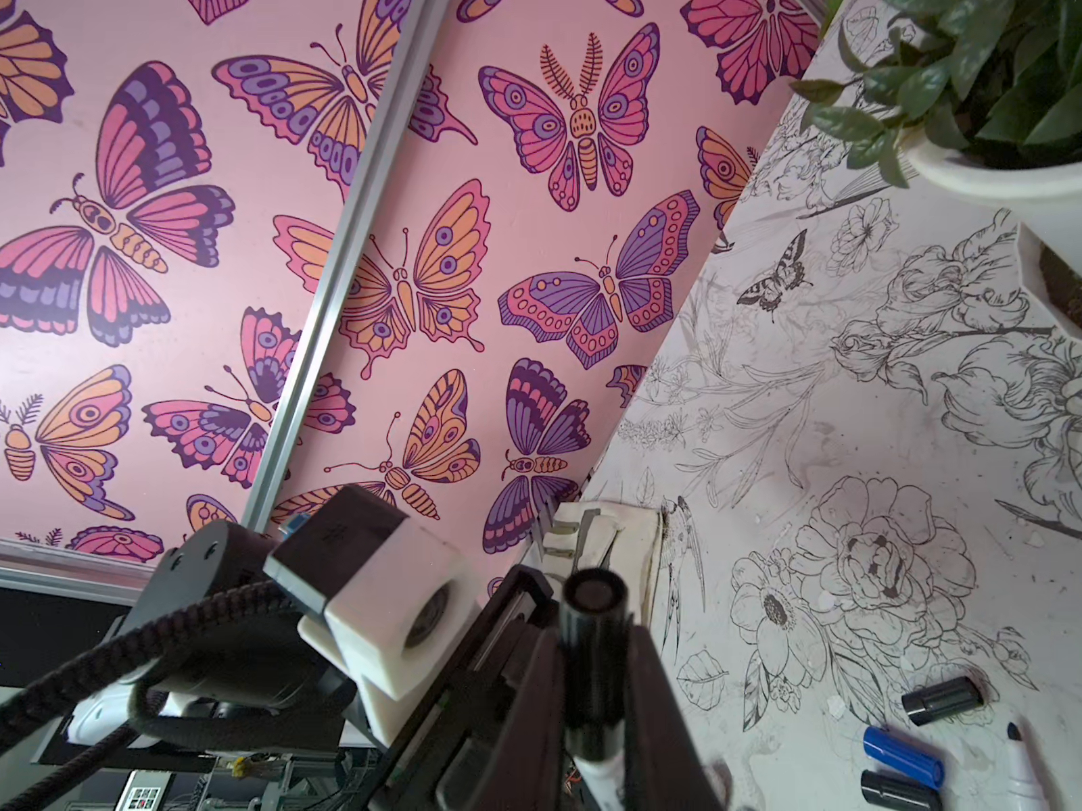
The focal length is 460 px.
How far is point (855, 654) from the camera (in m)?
0.28
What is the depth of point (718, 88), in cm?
56.8
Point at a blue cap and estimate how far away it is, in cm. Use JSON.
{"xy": [894, 753], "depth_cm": 24.2}
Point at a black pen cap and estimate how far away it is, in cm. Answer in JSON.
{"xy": [592, 615], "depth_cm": 7.7}
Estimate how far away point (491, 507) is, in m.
0.73
